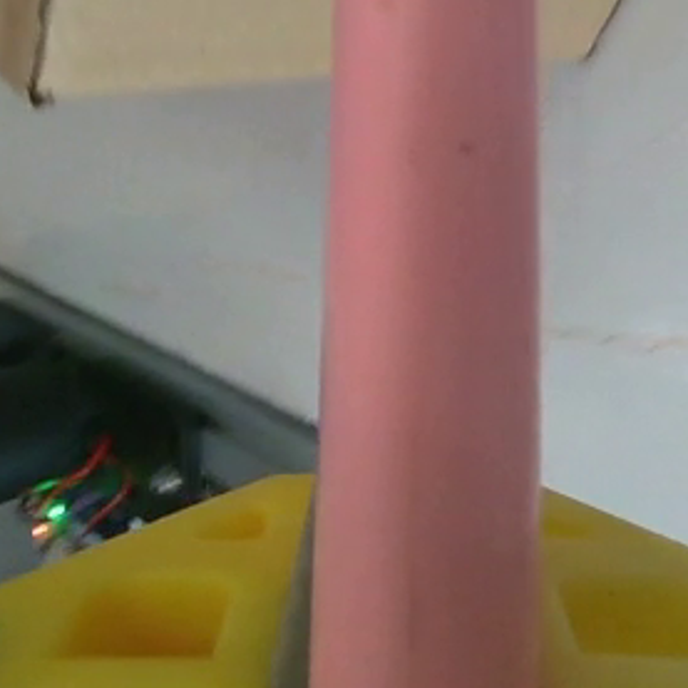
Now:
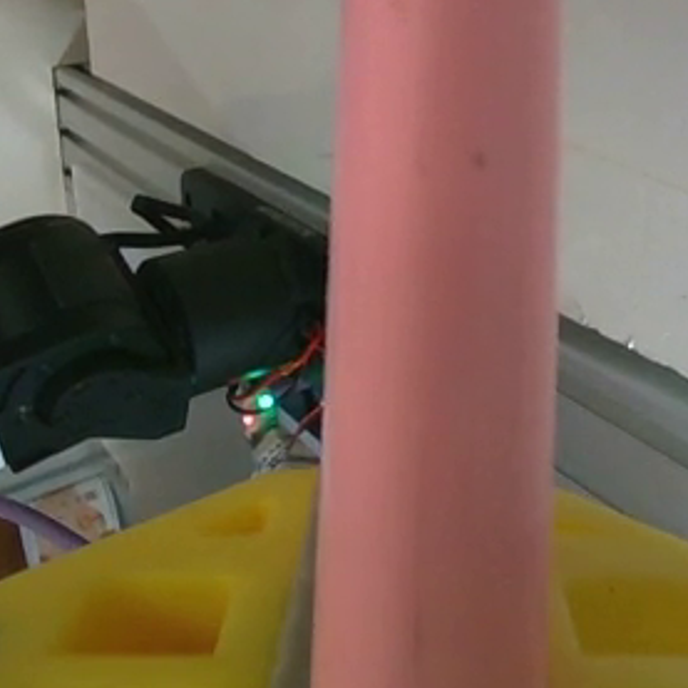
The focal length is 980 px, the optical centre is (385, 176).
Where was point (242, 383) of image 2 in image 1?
[33, 494]
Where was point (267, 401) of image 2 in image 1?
[58, 509]
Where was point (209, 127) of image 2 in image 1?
[9, 263]
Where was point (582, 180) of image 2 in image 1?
[303, 300]
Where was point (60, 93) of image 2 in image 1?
out of view
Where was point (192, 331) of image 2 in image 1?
out of view
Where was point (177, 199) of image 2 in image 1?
out of view
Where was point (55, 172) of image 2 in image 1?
out of view
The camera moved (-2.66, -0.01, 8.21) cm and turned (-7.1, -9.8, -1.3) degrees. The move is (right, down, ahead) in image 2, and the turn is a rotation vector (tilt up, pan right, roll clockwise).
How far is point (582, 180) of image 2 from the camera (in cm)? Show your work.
In image 1: (303, 300)
Lens distortion: small
Corrected for the turn = (303, 300) rotated by (7.1, 9.8, 1.3) degrees = (470, 178)
Parallax in x = 470 - 582 = -112 px
Pixels from centre = 470 - 385 = 85 px
Depth = (focal length · move right - pixels from centre · move ahead) / parallax = (980 · (-2.66) - 85 · 8.21) / (-112) = (-2606.8 - 697.85) / (-112) = -3304.65 / (-112) = 29.5 cm
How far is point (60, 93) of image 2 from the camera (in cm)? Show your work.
In image 1: out of view, so can't triangulate
Depth by eye ≈ 67.4 cm
